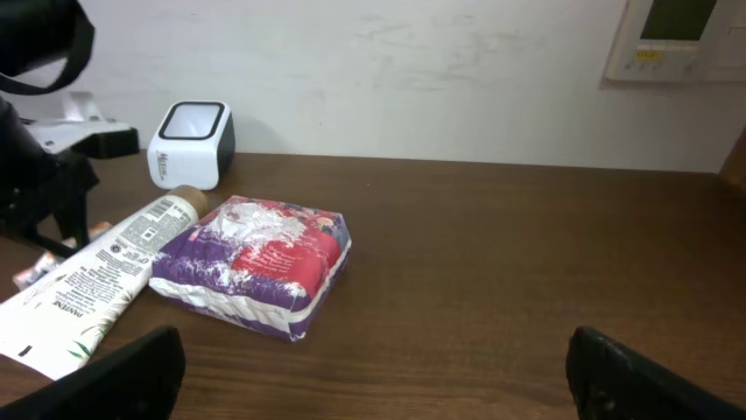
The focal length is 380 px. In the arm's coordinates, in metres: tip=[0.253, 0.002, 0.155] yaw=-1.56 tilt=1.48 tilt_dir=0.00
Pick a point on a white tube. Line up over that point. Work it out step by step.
White tube: at (58, 316)
Spot straight below the gripper: below the image
Gap right in the image ≈ -0.221 m
Gap up in the image ≈ 0.129 m
Image right, in the arm's axes = (cos(yaw), sin(yaw)) = (cos(-1.56), sin(-1.56)) = (0.011, -1.000)
Image up, in the arm's axes = (-sin(yaw), cos(yaw)) = (1.000, 0.011)
Move = gap right × image right + gap up × image up = -0.221 × (0.011, -1.000) + 0.129 × (1.000, 0.011) = (0.127, 0.222) m
New position = tip + move = (0.253, 0.002) + (0.127, 0.222) = (0.380, 0.224) m
Length of the move = √(0.127² + 0.222²) = 0.256 m
Lined up before moving (within 0.02 m)? 0.256 ≥ 0.02, so no
